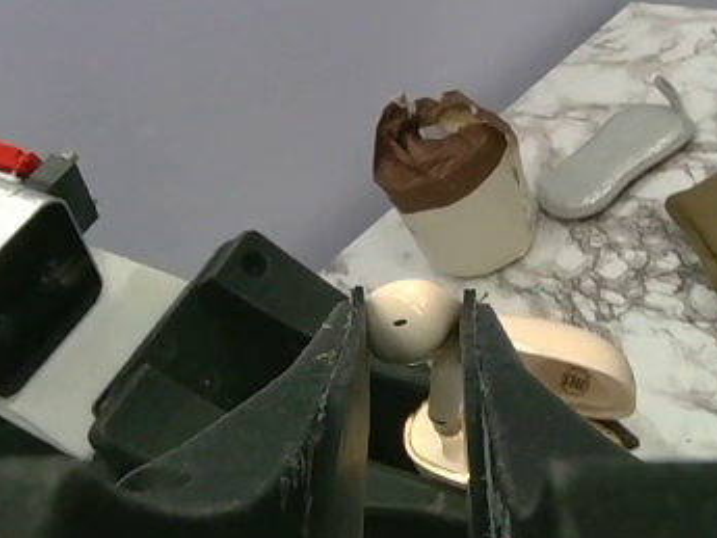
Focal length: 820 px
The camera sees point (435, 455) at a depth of 196 mm.
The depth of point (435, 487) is 194 mm.
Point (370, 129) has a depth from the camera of 870 mm.
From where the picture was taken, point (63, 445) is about 224 mm away.
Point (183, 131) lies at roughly 783 mm from the camera.
